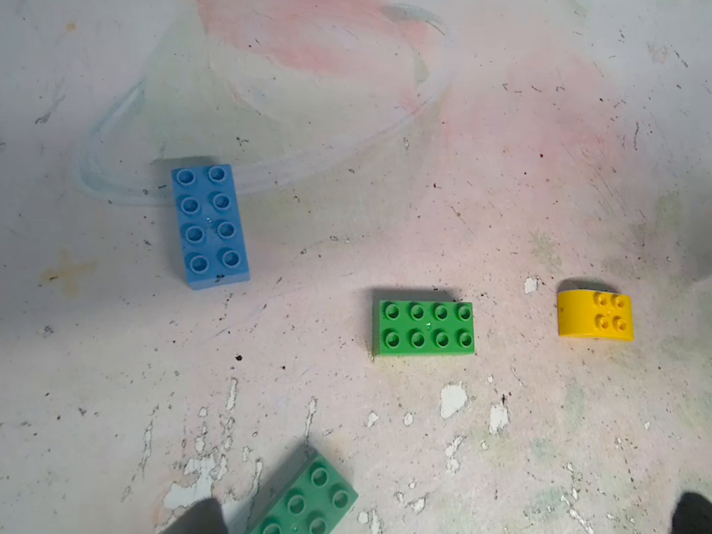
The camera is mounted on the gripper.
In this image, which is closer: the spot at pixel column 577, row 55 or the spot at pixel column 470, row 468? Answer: The spot at pixel column 470, row 468
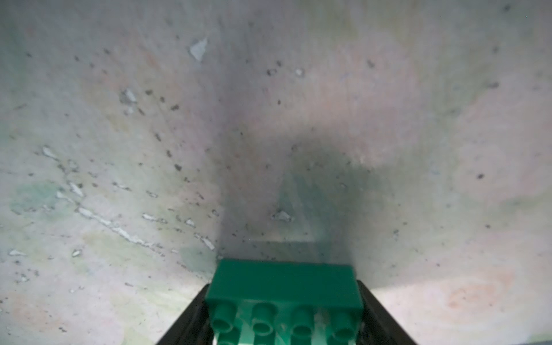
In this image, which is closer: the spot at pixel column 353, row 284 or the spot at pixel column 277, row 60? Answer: The spot at pixel column 277, row 60
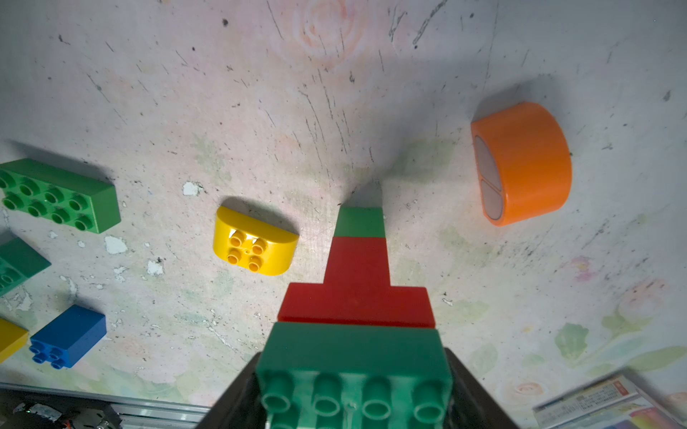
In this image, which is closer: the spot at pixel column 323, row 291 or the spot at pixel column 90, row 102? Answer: The spot at pixel column 323, row 291
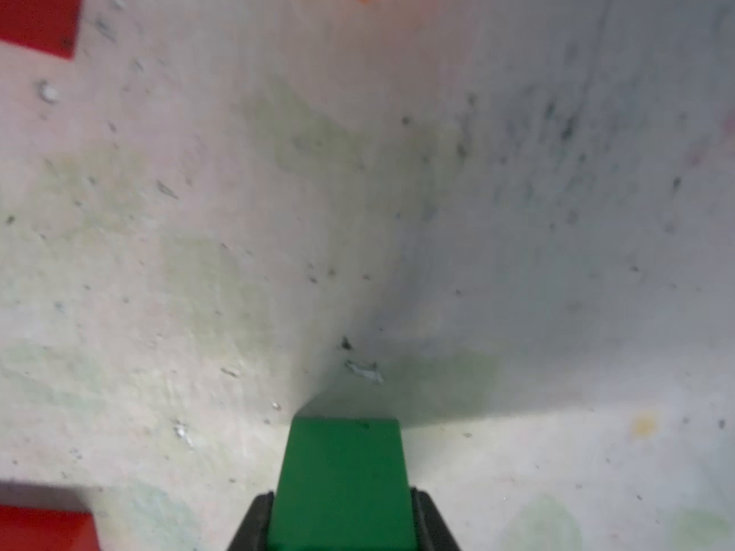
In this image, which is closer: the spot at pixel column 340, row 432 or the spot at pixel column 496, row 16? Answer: The spot at pixel column 496, row 16
